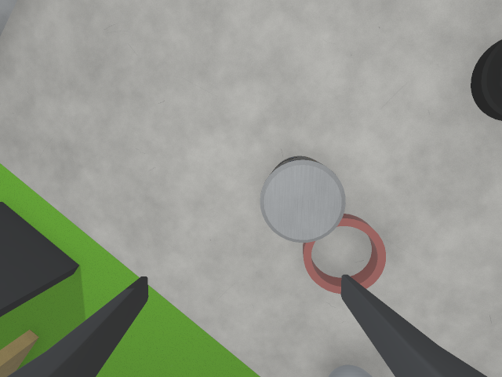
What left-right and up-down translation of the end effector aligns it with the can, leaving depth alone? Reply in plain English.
For a straight-on approach to the can, shift the end effector 5 cm to the right and 4 cm up.
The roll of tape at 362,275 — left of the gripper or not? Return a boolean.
False
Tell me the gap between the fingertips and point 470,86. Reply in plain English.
Measured at the fingertips, my distance to point 470,86 is 33 cm.
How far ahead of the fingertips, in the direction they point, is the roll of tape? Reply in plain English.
The approach-axis offset between the TCP and the roll of tape is 18 cm.
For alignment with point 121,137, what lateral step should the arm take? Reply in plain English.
In the left-right direction, point 121,137 is displaced from the claw by 17 cm to the left.
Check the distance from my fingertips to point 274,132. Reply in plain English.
The distance from the fingertips to point 274,132 is 23 cm.
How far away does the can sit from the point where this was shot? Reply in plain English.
Relative to the camera, the can sits at a depth of 23 cm.
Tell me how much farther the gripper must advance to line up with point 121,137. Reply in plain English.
Projected onto the approach axis, the distance from the fingertips to point 121,137 comes to 23 cm.
